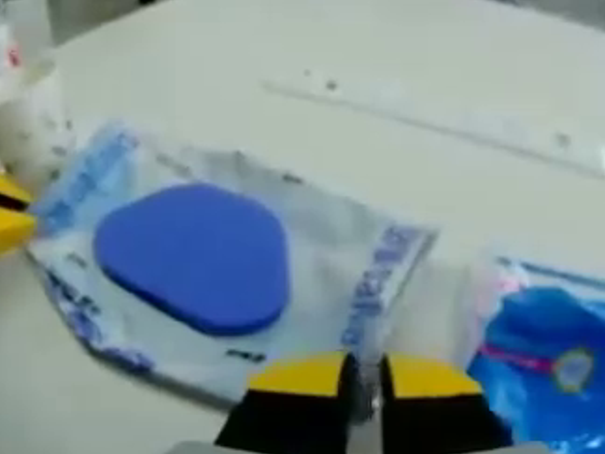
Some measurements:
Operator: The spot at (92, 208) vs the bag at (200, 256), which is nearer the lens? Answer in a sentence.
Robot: Comparing how far the spot at (92, 208) and the bag at (200, 256) are from the camera, the nearer is the bag at (200, 256).
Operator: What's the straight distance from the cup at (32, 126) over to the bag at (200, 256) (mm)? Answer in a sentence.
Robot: The segment joining the cup at (32, 126) and the bag at (200, 256) has a length of 131mm.
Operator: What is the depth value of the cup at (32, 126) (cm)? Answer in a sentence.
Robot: In this image, the depth of the cup at (32, 126) is roughly 18.6cm.
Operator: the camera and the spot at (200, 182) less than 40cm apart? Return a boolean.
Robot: True
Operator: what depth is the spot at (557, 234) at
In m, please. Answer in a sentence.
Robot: In this image, the depth of the spot at (557, 234) is roughly 0.186m.
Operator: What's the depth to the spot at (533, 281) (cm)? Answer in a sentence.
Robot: The spot at (533, 281) has a depth from the camera of 16.7cm.
